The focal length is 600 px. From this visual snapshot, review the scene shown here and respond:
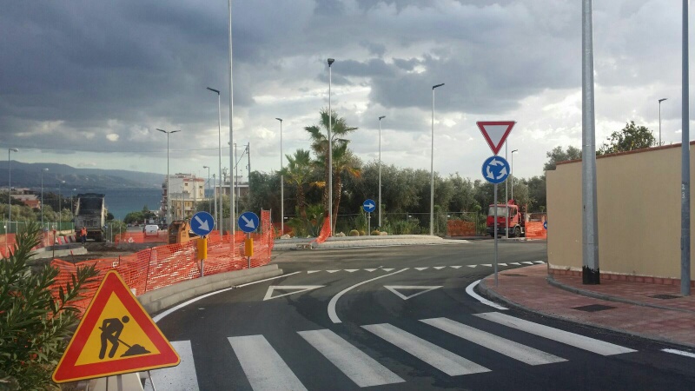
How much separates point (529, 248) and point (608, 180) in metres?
15.9

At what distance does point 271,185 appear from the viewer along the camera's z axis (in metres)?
58.7

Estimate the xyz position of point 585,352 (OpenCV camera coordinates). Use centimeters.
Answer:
(294, 193, 736)

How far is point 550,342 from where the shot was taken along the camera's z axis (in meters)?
7.93

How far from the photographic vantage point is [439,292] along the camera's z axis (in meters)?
13.5

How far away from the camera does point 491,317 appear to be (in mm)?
9961

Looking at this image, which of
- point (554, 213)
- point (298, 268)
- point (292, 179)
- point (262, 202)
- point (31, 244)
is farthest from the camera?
point (262, 202)

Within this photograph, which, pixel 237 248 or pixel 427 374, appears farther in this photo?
pixel 237 248

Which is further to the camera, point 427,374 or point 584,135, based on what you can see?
point 584,135

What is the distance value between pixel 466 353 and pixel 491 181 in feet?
20.9

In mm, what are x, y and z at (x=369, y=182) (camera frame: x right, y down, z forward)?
(2026, -1152, 54562)

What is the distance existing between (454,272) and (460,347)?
1045 centimetres

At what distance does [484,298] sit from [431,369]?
19.4ft

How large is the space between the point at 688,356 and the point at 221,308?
7855 mm

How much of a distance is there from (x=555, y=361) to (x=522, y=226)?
133 ft

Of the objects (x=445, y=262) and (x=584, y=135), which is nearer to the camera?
(x=584, y=135)

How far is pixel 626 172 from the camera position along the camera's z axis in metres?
13.8

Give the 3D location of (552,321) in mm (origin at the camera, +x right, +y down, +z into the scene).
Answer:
(3236, 1999, 9438)

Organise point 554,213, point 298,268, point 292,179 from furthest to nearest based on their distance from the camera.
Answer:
point 292,179, point 298,268, point 554,213

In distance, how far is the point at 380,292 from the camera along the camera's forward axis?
44.3 ft

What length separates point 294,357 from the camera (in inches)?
290

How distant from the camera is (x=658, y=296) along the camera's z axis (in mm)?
11297

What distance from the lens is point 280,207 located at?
5728cm
